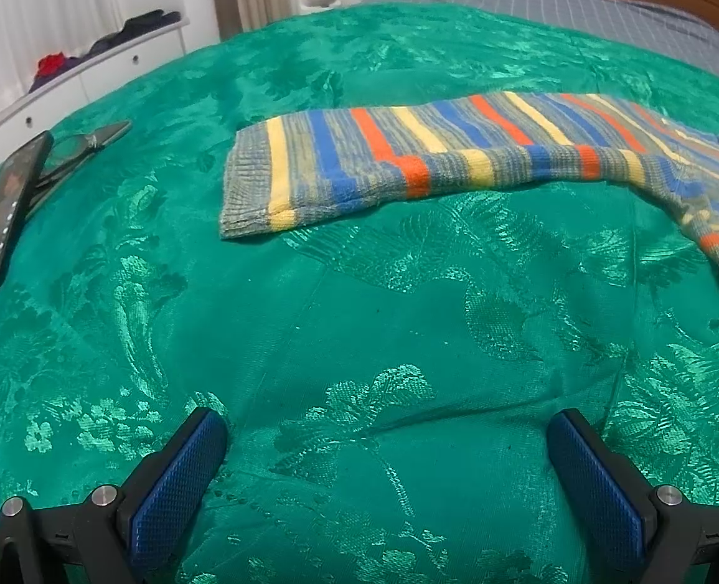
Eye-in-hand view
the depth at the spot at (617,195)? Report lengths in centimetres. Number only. 14.2
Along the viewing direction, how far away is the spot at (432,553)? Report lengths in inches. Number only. 2.8
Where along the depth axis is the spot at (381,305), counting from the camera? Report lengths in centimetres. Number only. 11.8
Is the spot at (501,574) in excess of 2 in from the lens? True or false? True.
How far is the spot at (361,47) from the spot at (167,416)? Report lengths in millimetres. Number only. 419
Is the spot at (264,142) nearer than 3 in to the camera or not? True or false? False.
